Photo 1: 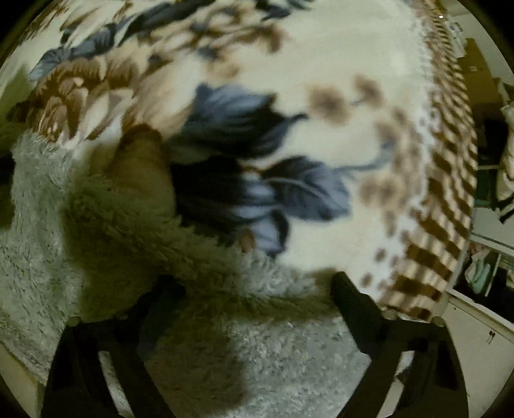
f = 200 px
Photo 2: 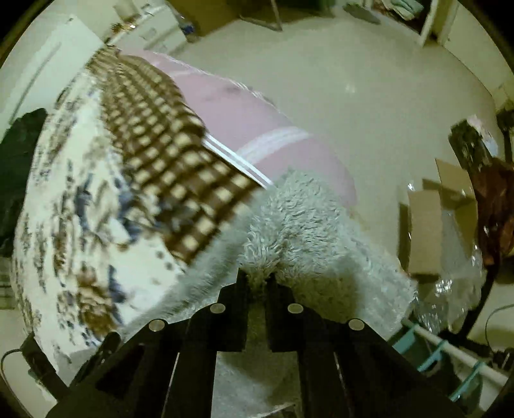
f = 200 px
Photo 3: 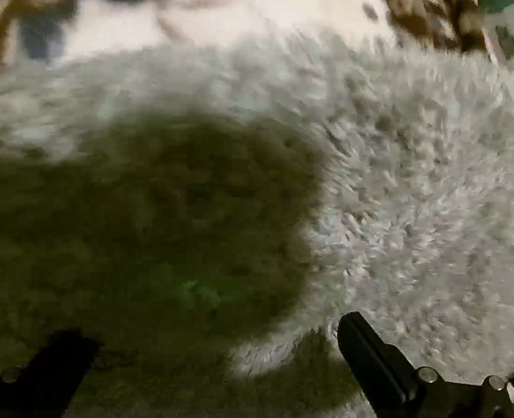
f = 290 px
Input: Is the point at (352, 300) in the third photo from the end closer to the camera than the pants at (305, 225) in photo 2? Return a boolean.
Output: true
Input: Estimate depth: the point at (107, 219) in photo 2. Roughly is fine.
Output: 13 centimeters
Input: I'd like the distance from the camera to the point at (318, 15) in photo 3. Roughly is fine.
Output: 10 centimeters
